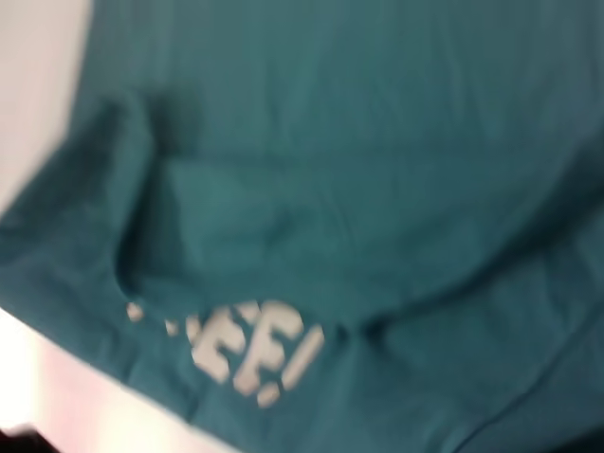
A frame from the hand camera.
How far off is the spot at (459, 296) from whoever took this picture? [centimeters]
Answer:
I'd estimate 29.7cm.
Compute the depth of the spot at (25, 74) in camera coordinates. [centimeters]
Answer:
Close to 63.6cm.
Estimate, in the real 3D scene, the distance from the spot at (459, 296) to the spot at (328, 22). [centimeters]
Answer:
Roughly 19.0cm.
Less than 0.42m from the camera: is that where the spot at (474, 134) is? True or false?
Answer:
true
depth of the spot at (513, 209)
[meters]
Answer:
Roughly 0.275m.
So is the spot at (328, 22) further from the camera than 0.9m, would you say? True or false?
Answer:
false
